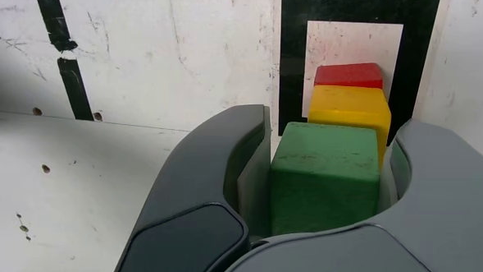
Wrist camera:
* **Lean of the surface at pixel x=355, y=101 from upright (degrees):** 1 deg
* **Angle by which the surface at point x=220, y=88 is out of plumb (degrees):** 90 deg
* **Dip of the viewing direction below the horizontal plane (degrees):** 60 deg
